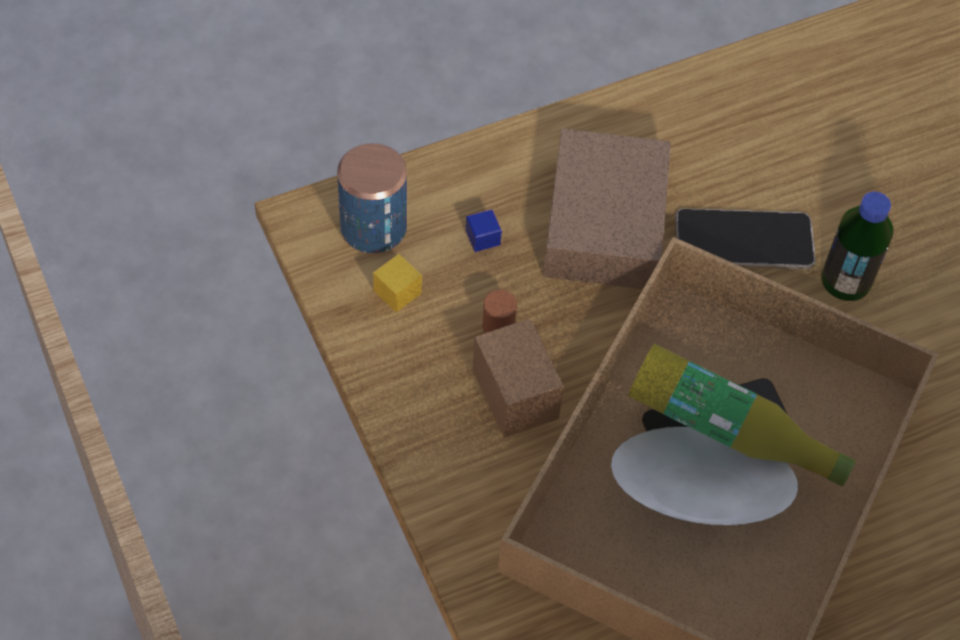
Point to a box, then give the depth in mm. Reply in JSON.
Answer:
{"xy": [517, 377], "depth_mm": 1764}

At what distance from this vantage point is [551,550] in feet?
5.703

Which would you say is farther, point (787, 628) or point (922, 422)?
point (922, 422)

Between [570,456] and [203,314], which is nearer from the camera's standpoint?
[570,456]

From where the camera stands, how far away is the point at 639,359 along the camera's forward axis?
1859mm

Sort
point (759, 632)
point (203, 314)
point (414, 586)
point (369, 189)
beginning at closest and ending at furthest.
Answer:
point (759, 632), point (369, 189), point (414, 586), point (203, 314)

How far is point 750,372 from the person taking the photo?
1.855 m

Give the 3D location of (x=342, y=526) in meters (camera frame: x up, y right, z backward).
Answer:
(-0.326, -0.217, -2.757)

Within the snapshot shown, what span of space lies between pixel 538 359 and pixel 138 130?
5.193 ft

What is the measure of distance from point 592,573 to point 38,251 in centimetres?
159.4

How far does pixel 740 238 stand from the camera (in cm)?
194.0

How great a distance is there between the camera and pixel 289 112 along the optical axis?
3.189 meters

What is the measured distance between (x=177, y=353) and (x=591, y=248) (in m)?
1.227

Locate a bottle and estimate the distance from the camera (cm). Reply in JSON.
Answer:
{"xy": [858, 248], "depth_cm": 182.9}

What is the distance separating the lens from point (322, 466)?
2.812 metres

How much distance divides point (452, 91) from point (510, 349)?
4.984 ft

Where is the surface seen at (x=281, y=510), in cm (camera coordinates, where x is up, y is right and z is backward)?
(-30.2, -31.5, -276.8)

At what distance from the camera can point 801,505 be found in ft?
5.823

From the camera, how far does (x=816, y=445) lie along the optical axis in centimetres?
173.7
